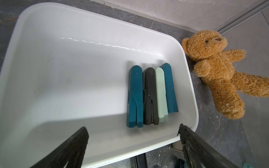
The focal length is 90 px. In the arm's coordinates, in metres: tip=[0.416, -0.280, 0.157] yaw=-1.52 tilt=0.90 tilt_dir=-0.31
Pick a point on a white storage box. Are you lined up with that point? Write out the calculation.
White storage box: at (101, 18)
Where the gripper would land if it went straight down: (110, 125)
Offset right in the picture ~ -0.048 m
Offset up in the picture ~ 0.190 m
Picture right, in the arm's axes = (cos(yaw), sin(yaw)) = (cos(-1.52), sin(-1.52)) = (0.051, -0.999)
Picture up, in the arm's axes = (-sin(yaw), cos(yaw)) = (0.999, 0.051)
Move = offset right * picture right + offset up * picture up = -0.048 * (0.051, -0.999) + 0.190 * (0.999, 0.051) = (0.187, 0.058) m
New position = tip + move = (0.416, -0.280) + (0.187, 0.058) = (0.603, -0.222) m
Length of the move = sqrt(0.187**2 + 0.058**2) = 0.196 m
Lined up (within 0.02 m)? 0.196 >= 0.02, so no
